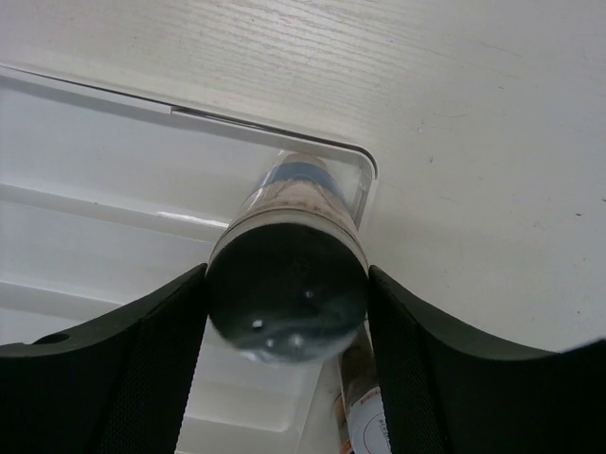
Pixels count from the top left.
### Tell me the distance between the camera and the point at column 436, row 389.
Roughly 6.8cm.

### Range to the point at column 472, row 60?
Roughly 25.5cm.

### How far does the point at column 135, row 209 sit from the tall blue-banded jar at pixel column 301, row 189?
Roughly 16.7cm.

### Could you check which is nearer to the camera, the tall blue-banded jar at pixel column 301, row 189 or the point at column 573, row 74?
The tall blue-banded jar at pixel column 301, row 189.

### How far is the point at column 472, row 60 away from the point at column 436, row 389?
Roughly 25.7cm.

### how far the point at column 297, row 333 from the point at column 136, row 366
Roughly 5.2cm.

### At what distance from the camera does the point at column 297, row 333 appear?
Roughly 12.1cm.

